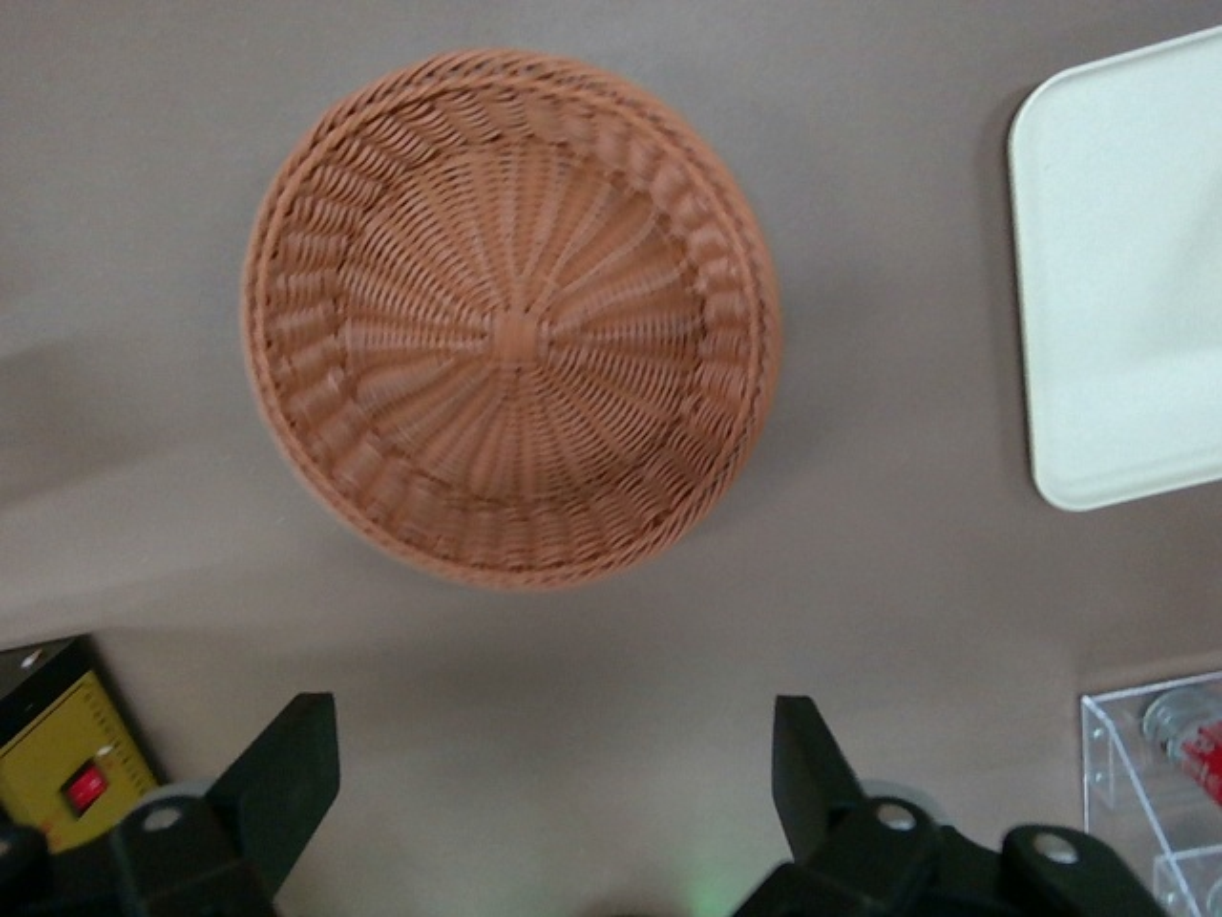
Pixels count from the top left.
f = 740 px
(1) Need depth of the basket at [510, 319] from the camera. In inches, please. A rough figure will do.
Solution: 17
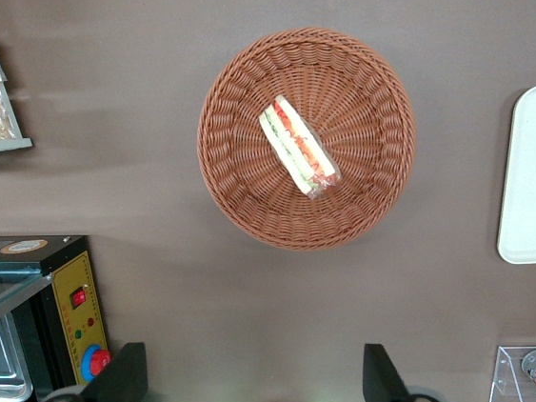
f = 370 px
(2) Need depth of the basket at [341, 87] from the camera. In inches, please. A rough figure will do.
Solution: 20
